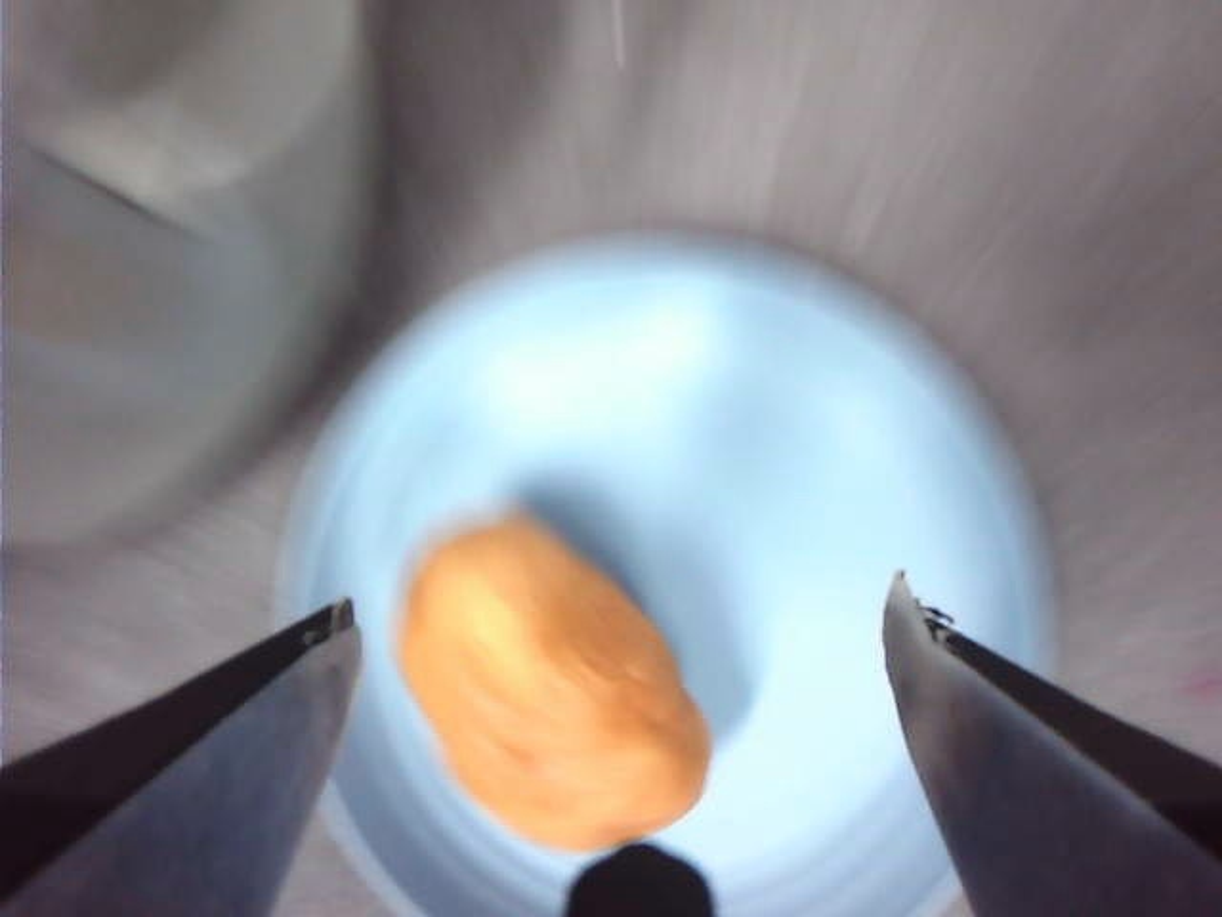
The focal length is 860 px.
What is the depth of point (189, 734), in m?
0.09
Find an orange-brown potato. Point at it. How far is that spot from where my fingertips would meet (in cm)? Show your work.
Where the fingertips would meet: at (625, 622), depth ≈ 13.4 cm
Orange-brown potato: at (545, 682), depth ≈ 19.8 cm
Ahead = object depth − fingertip depth = 19.8 − 13.4 = 6.4 cm
Right of the fingertips ≈ -1.9 cm
Down from the fingertips ≈ 2.6 cm
Straight-line distance = √(ahead² + right² + down²) = √(6.4² + (-1.9)² + 2.6²) = 7.2 cm
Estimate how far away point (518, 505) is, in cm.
24.9
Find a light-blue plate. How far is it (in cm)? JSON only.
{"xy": [711, 409], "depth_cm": 24.5}
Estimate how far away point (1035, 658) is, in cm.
23.1
